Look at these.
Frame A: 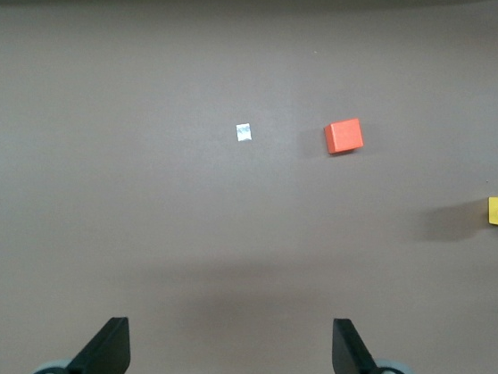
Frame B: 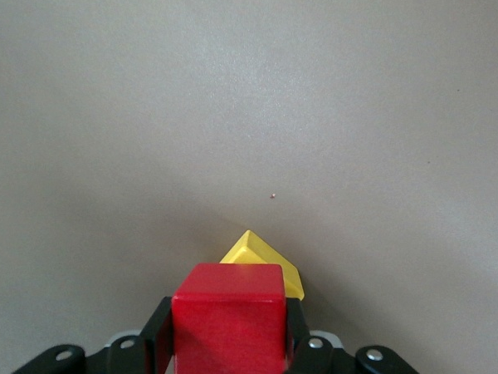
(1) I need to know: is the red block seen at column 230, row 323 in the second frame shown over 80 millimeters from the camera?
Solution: Yes.
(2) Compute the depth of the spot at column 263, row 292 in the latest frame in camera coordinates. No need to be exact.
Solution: About 137 millimeters.
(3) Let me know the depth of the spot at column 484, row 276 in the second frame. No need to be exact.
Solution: About 233 millimeters.
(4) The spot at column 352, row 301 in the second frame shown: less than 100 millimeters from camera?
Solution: No.
